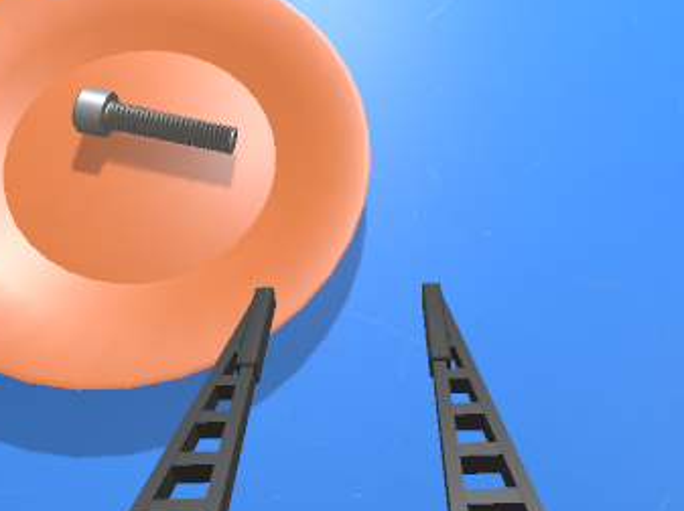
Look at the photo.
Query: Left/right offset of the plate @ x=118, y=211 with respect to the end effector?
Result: Left by 4.9 in
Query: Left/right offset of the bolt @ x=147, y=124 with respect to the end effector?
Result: Left by 4.4 in
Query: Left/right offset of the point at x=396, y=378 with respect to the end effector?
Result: Right by 0.7 in
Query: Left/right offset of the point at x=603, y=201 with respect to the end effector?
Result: Right by 5.8 in
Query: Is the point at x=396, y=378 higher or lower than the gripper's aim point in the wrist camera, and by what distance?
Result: Down by 4.9 in
